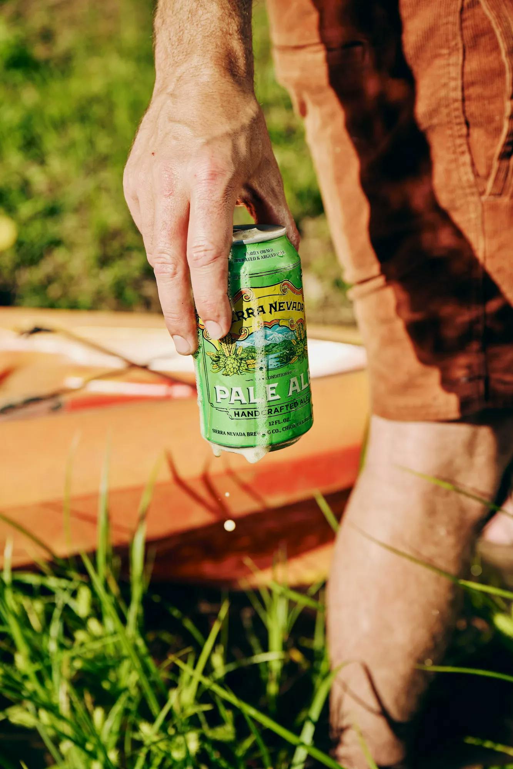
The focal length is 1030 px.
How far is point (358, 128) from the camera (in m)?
0.669
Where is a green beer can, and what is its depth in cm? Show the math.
Pixel: (257, 351)
Endpoints: (248, 460), (269, 224)
Size in pixels = √((269 - 248)² + (460 - 224)²) = 237 px
Physical size ≈ 13.3 cm
Distance from the camera = focal length × physical size / size in pixels = 1030 × 13.3 / 237 = 57.8 cm
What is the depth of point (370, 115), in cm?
66.4
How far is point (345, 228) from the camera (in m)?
0.702
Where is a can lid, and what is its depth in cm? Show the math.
Pixel: (256, 233)
Endpoints: (233, 234), (286, 230)
Size in pixels = √((286 - 233)² + (234 - 230)²) = 53 px
Physical size ≈ 3.0 cm
Distance from the camera = focal length × physical size / size in pixels = 1030 × 3.0 / 53 = 58.3 cm
